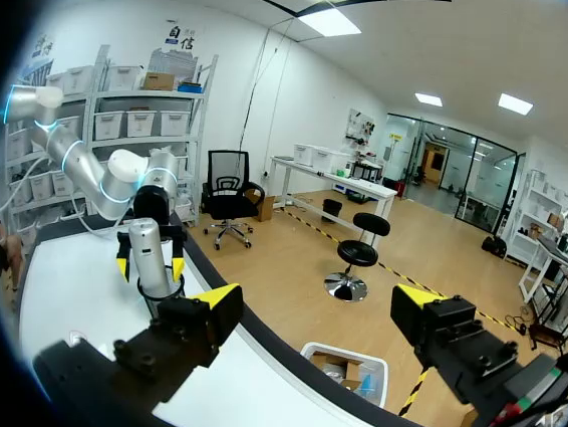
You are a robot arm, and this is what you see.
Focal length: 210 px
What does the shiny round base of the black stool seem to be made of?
Polished metal, probably chrome

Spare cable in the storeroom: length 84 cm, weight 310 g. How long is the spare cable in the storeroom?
84 cm

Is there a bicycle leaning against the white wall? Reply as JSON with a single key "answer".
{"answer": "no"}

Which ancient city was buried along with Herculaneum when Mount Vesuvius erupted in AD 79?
Pompeii was buried along with Herculaneum in that eruption.

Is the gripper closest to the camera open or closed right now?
It's open

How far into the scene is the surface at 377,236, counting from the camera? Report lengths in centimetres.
From the lens, the surface at 377,236 is about 200 cm away.

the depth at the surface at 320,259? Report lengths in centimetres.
The camera depth at the surface at 320,259 is 204 cm.

